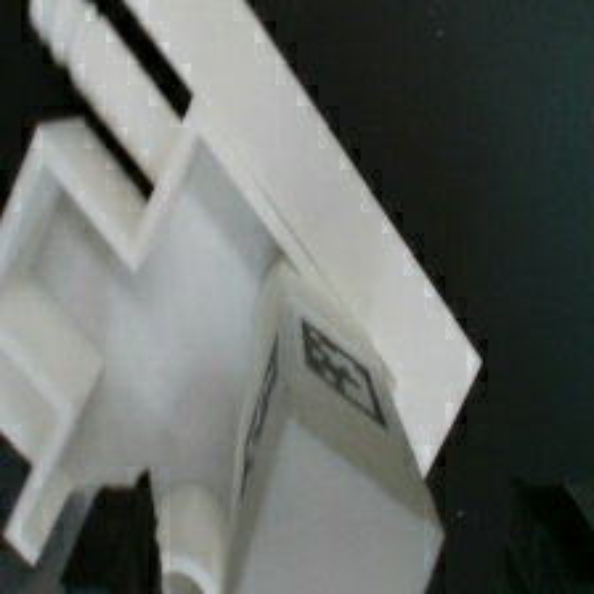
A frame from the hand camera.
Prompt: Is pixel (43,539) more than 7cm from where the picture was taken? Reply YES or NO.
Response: YES

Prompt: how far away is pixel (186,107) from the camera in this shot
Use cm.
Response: I'd say 14.7cm.

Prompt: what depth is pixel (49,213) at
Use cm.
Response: Close to 14.2cm.

